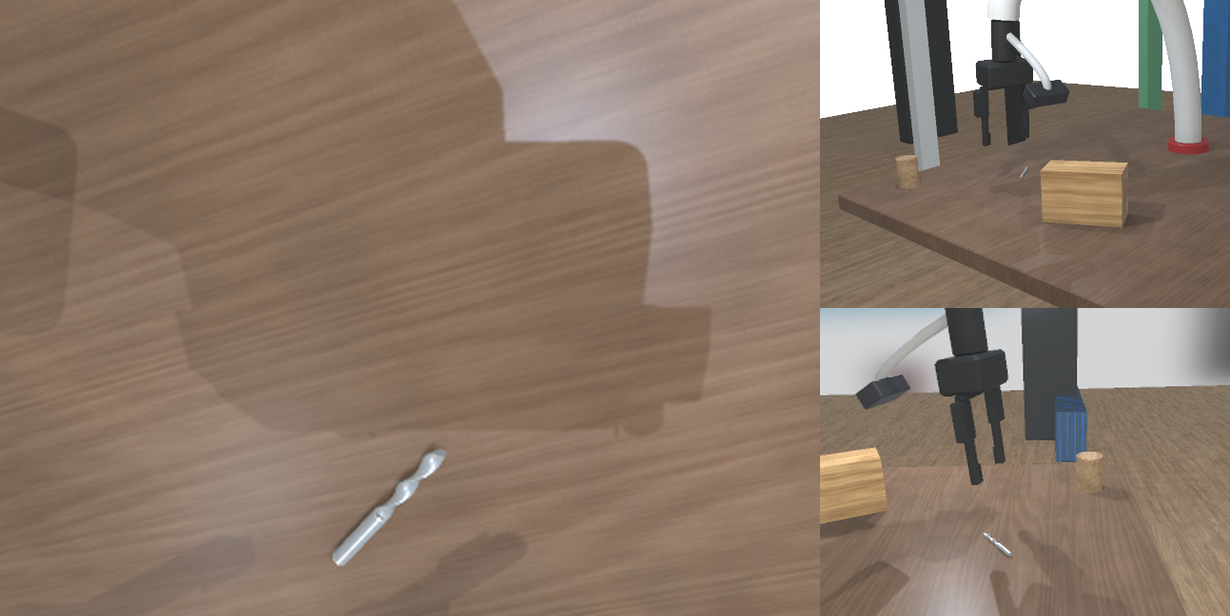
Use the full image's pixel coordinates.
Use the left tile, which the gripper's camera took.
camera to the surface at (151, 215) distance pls Close to 18.7 centimeters.
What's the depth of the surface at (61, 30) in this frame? 17.0 centimeters from the camera.
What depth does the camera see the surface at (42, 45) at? Somewhere near 17.2 centimeters.
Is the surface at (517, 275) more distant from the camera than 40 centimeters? No
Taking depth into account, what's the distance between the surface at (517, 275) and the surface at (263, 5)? Straight line: 8.8 centimeters.
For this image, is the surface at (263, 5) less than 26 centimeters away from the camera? Yes
